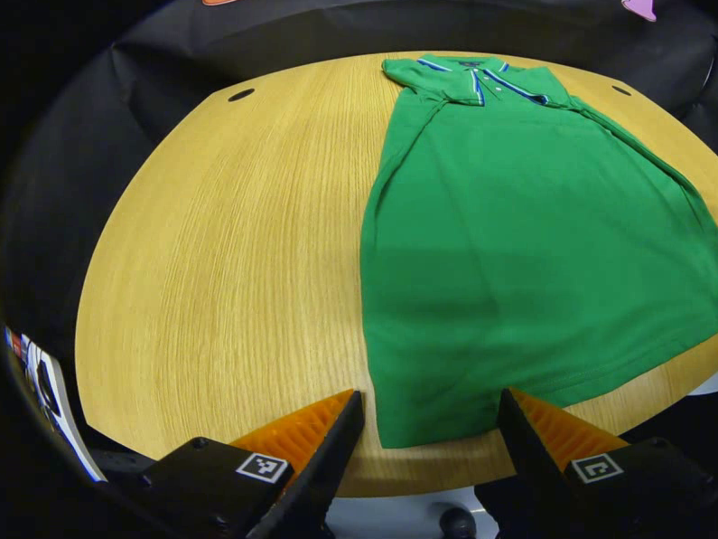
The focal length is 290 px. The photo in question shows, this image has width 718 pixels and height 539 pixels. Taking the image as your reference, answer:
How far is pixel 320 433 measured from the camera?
0.100m

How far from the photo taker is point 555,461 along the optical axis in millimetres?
56

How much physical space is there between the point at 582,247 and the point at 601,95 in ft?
1.526

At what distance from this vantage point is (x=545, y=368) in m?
0.119

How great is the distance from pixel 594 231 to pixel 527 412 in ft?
0.497

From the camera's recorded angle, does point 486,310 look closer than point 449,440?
No

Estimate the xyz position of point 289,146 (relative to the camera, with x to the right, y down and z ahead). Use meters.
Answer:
(-0.077, -0.138, 0.263)

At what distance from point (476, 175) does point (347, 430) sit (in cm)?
20.4

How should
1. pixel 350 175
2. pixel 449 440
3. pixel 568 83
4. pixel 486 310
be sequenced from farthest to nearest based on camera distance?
pixel 568 83, pixel 350 175, pixel 486 310, pixel 449 440

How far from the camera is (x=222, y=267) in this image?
0.195 metres

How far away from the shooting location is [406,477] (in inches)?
4.35

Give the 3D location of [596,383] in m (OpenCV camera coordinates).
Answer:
(0.126, 0.073, 0.107)

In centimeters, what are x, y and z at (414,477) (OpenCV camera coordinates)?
(1.9, 12.0, 10.9)

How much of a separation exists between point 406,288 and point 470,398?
75 millimetres

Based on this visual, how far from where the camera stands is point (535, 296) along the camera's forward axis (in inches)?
5.46

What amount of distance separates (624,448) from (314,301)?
16.7cm

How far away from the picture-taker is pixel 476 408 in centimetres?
12.0

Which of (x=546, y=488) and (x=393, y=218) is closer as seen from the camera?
(x=546, y=488)

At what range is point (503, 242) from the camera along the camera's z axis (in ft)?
0.525

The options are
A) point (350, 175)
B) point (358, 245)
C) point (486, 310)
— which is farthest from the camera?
point (350, 175)

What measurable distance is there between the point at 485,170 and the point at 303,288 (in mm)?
164

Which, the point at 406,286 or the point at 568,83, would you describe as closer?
the point at 406,286

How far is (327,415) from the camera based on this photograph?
11.5 centimetres
